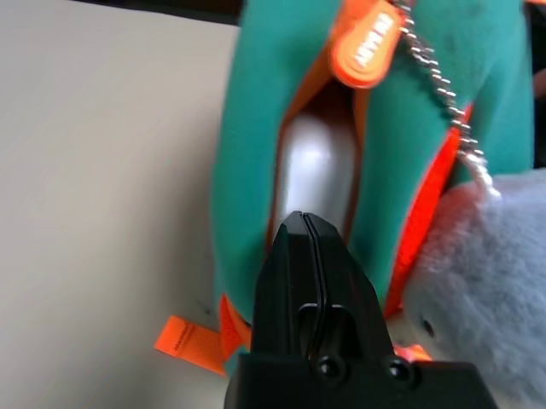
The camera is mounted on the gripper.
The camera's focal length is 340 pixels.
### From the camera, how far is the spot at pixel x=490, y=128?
11.5 cm.

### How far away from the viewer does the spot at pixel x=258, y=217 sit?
12.7 cm.

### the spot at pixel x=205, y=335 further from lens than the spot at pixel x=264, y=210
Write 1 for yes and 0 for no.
1

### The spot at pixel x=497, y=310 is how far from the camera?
9.4 cm.

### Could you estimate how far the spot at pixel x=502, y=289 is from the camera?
9.4 cm.

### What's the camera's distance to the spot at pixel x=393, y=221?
11.7 cm.

